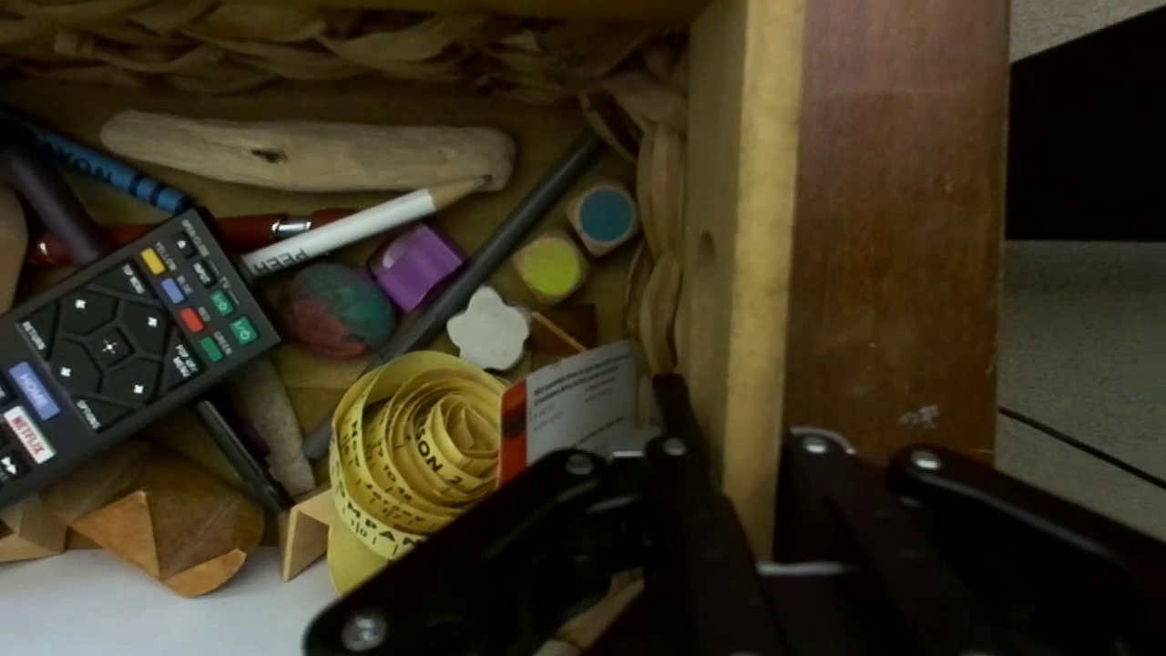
To touch the yellow tape measure and then the black remote, should the gripper travel to the left or right?
left
Suppose the purple sharpener gets carried past the black remote to its far side. Would it go right or left across the image?
left
